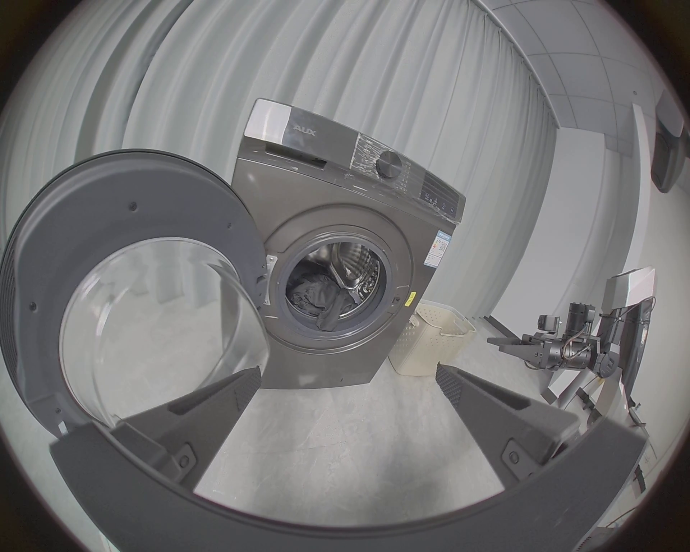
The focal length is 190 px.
I need to know if the surface at <510, 310> is closer than 400 cm to the camera.
Answer: Yes
I need to know if the surface at <226, 142> is closer than 100 cm to the camera.
Answer: Yes
I need to know if the surface at <296, 355> is closer than 40 cm to the camera.
Answer: No
I need to know if the surface at <301, 322> is closer than 40 cm to the camera.
Answer: No
I need to know if the surface at <329, 334> is closer than 30 cm to the camera.
Answer: No
I need to know if the surface at <269, 141> is closer than 20 cm to the camera.
Answer: No
At what distance from the camera does the surface at <276, 409> appear (centimetres)?
Answer: 54.4
How long would a straight line from the surface at <269, 141> to the surface at <510, 310> be (centimetres)?
Answer: 274.2
